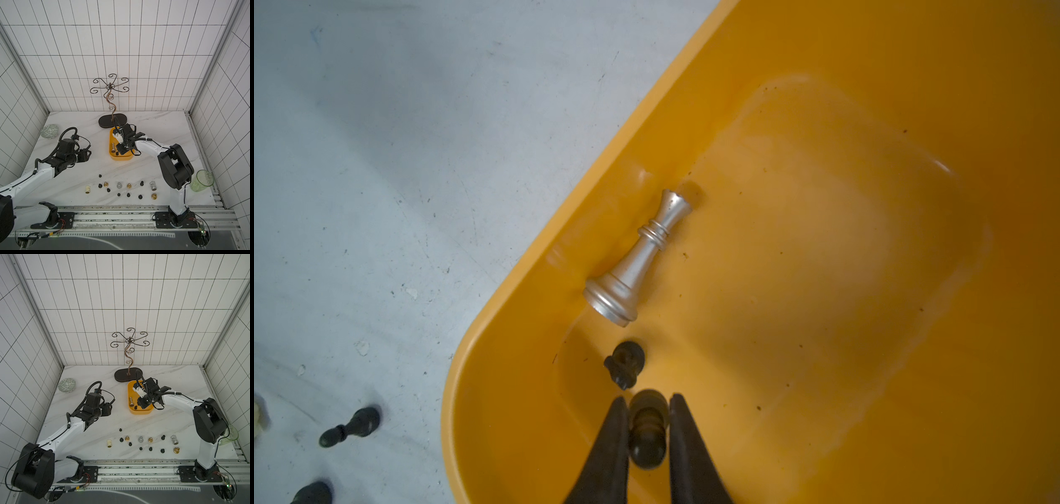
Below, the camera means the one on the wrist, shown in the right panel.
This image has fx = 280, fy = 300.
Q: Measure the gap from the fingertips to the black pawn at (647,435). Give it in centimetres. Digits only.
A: 1.2
